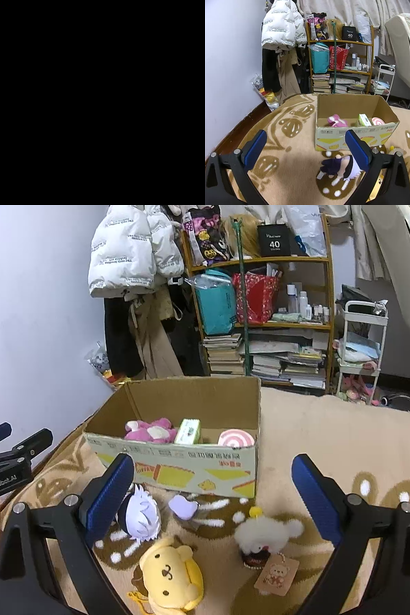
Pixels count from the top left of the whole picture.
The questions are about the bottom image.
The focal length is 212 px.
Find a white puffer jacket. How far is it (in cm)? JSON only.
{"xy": [132, 246], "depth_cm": 65.3}
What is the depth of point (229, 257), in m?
0.89
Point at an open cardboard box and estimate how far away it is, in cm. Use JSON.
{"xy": [180, 471], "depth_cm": 25.6}
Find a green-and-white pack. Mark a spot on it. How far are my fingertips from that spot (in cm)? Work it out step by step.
Where the fingertips would meet: at (214, 455), depth ≈ 12.9 cm
Green-and-white pack: at (188, 432), depth ≈ 28.8 cm
Ahead = object depth − fingertip depth = 28.8 − 12.9 = 15.9 cm
Right of the fingertips ≈ -3.5 cm
Down from the fingertips ≈ 1.1 cm
Distance = √(ahead² + right² + down²) = √(15.9² + (-3.5)² + 1.1²) = 16.3 cm
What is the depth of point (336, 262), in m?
0.83
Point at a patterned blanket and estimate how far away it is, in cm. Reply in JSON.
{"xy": [368, 444], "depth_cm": 29.6}
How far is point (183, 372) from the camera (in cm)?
127.3
